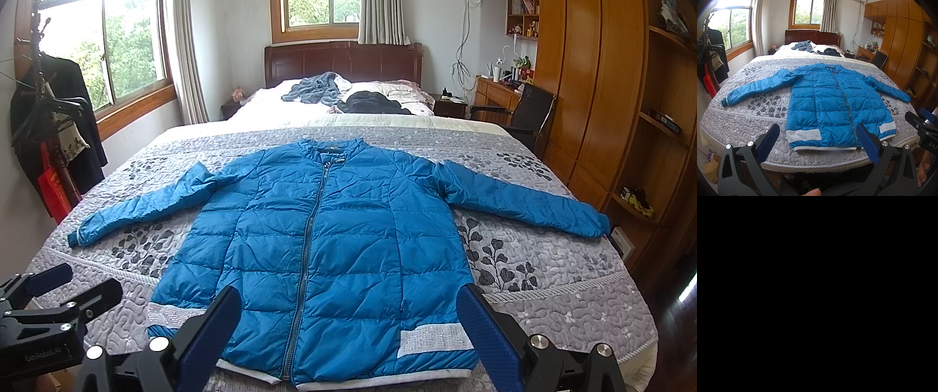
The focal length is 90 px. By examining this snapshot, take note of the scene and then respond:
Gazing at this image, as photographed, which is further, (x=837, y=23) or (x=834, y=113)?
(x=837, y=23)

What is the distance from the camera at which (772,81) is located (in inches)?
16.39

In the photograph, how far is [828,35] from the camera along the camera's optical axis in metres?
2.377

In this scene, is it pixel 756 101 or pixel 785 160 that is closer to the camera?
pixel 785 160

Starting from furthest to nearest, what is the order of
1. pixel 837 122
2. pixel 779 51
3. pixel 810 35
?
pixel 810 35 → pixel 779 51 → pixel 837 122

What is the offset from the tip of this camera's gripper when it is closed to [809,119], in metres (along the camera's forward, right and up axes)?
(0.147, -0.024, -0.027)

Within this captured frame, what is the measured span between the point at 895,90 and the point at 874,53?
2.018 meters

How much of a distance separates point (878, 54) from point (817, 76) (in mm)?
2114

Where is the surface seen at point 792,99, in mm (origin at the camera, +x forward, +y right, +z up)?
(335, -92, -1)

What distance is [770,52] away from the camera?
228.9 cm

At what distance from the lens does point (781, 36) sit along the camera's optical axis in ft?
7.694

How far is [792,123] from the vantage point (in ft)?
0.859

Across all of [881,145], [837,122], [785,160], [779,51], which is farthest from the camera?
[779,51]

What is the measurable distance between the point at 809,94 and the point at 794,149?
0.693ft

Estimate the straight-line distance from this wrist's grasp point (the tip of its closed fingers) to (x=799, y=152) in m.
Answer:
0.167

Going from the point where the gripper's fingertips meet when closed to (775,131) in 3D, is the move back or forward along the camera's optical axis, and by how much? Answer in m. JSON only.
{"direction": "back", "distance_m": 0.033}

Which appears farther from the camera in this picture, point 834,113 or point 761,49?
point 761,49

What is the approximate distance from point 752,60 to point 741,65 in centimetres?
97.4

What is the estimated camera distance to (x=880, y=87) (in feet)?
1.634

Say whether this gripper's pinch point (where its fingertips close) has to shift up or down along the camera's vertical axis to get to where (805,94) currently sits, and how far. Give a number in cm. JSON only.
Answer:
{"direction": "up", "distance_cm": 5.6}

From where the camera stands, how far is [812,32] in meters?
2.326

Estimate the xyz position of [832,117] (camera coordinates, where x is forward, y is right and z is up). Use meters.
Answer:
(0.290, 0.047, -0.057)

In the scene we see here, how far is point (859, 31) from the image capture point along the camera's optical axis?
7.459 feet

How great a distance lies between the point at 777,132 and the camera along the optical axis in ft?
0.333

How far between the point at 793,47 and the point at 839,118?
245.5 centimetres

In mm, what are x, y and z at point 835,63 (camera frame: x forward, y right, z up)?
(739, 149, 300)

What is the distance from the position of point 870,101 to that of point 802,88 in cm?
30.3
